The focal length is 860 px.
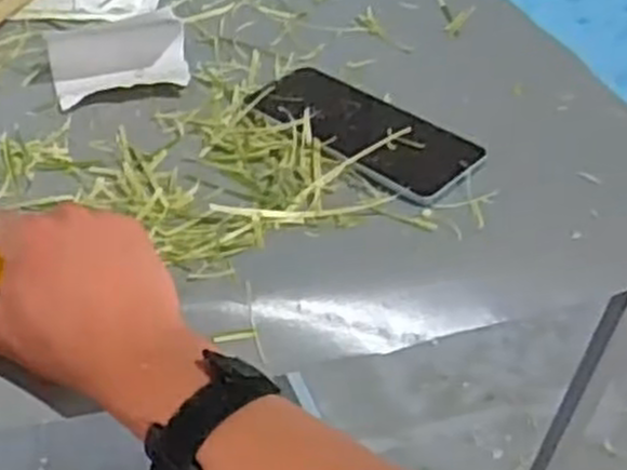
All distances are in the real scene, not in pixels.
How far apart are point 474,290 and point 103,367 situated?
21.8cm

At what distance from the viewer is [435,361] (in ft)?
5.657

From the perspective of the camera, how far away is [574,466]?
5.129 ft

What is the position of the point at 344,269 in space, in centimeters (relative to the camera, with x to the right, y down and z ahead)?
(1.7, 2.0, 50.6)

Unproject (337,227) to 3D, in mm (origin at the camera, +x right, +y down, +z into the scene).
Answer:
(14, -4, 529)

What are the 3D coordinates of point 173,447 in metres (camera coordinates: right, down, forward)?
(-0.062, 0.095, 0.375)

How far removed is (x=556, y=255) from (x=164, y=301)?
9.19 inches

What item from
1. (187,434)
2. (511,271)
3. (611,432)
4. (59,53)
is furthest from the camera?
(611,432)

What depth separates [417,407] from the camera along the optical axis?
5.411 ft

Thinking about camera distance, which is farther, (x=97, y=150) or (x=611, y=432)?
(x=611, y=432)

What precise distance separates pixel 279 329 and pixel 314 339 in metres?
0.020

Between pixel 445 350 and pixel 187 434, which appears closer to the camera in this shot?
pixel 187 434

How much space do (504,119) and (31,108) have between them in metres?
0.343

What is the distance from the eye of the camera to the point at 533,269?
50.6 centimetres

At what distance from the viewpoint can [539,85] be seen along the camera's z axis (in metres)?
0.682

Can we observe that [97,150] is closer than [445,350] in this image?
Yes

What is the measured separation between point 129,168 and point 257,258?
0.398 feet

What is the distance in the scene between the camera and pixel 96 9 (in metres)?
0.718

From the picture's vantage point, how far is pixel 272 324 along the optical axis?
18.44 inches

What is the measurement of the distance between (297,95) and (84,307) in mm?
285

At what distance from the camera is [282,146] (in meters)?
0.589

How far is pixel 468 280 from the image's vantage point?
0.503 m

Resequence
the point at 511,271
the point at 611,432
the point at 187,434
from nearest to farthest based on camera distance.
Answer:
the point at 187,434 < the point at 511,271 < the point at 611,432
